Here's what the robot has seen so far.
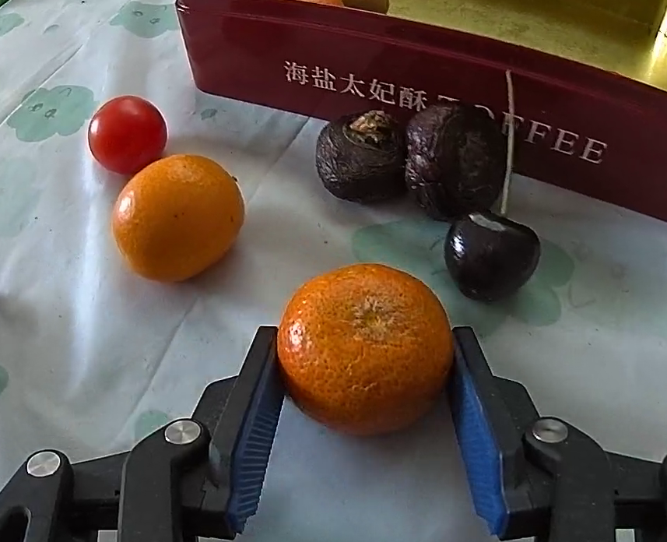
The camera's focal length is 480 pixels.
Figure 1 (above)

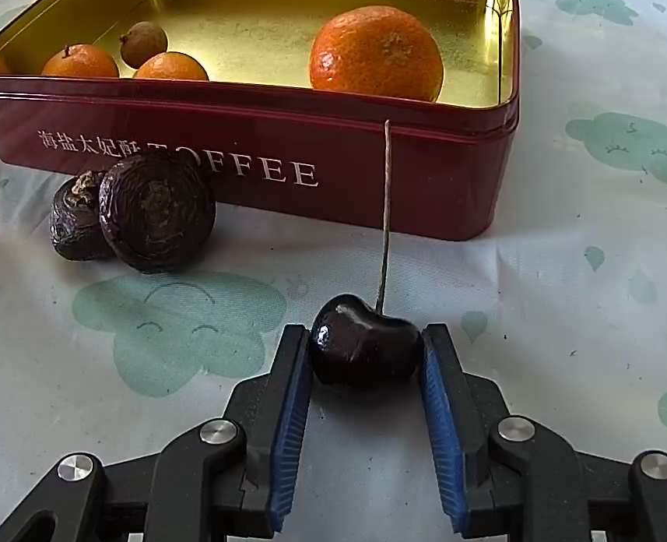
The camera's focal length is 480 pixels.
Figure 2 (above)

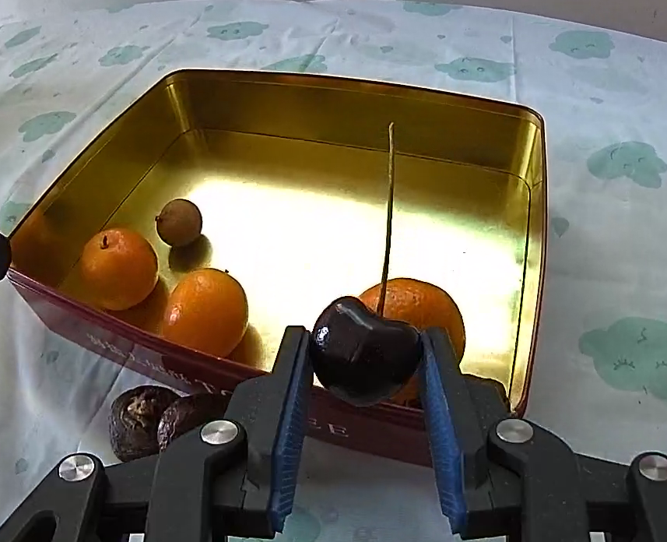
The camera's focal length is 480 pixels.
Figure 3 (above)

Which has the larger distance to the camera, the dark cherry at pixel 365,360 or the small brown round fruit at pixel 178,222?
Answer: small brown round fruit
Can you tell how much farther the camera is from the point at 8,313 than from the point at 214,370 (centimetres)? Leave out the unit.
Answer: 7.3
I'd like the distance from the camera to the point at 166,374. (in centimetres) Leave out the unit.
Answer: 18.5
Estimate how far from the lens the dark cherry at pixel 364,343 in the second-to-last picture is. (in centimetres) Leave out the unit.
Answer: 11.0
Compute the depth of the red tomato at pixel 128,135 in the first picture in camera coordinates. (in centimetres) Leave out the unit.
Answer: 15.8
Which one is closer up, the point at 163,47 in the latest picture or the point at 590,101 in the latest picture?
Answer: point at 590,101 in the latest picture
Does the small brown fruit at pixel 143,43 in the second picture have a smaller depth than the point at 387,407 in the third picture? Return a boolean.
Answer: false
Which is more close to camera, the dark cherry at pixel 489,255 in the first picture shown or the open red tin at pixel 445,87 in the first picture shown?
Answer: dark cherry
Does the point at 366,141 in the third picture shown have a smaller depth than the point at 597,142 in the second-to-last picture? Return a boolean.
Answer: false
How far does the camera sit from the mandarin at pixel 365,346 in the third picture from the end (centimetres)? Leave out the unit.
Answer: 9.9
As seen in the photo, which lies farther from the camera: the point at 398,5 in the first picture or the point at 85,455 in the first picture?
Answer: point at 398,5 in the first picture
